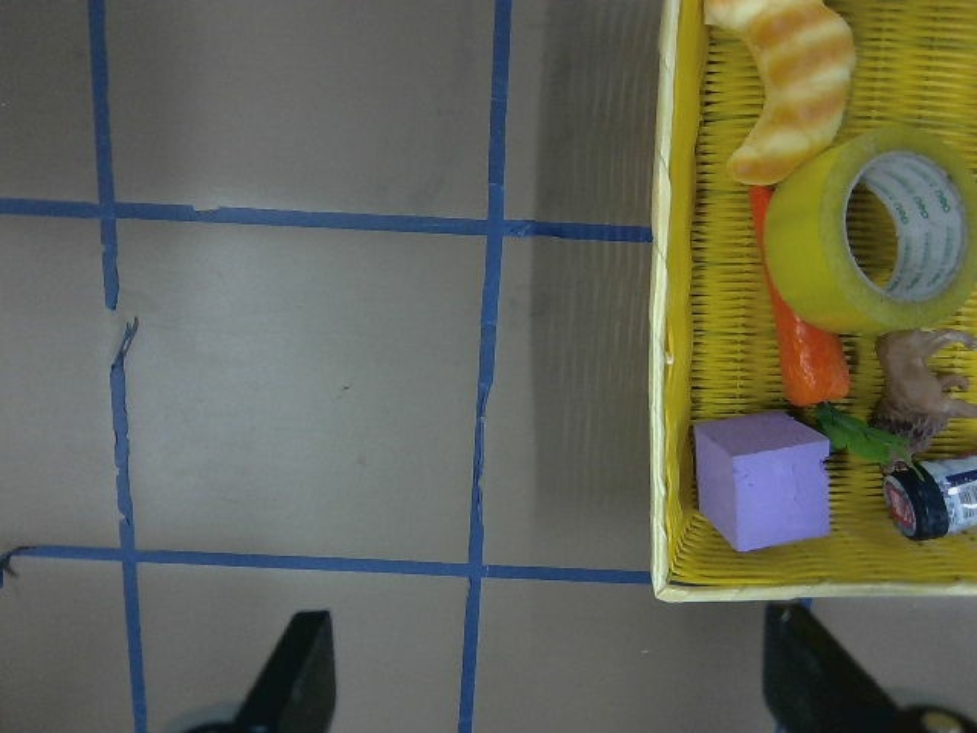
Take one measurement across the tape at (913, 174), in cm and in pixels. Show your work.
Actual size ≈ 10.6 cm
Edge pixels: (870, 133), (870, 333)
Size in the image = 333 - 133 = 200 px
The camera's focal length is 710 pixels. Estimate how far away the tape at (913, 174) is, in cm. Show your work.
Distance from the camera = focal length · actual size / size in the image = 710 · 10.6 / 200 = 37.6 cm
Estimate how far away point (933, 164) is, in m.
0.382
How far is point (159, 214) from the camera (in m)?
0.445
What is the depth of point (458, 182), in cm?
43.9
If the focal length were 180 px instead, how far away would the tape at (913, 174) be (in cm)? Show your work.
Distance from the camera = focal length · actual size / size in the image = 180 · 10.6 / 200 = 9.5 cm
